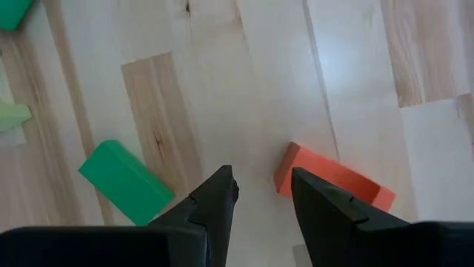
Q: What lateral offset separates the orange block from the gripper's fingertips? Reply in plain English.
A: It's 2.5 inches to the right.
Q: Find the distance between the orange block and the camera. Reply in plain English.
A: Depth: 5.2 inches.
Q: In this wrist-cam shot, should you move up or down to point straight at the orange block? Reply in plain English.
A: I'd say down.
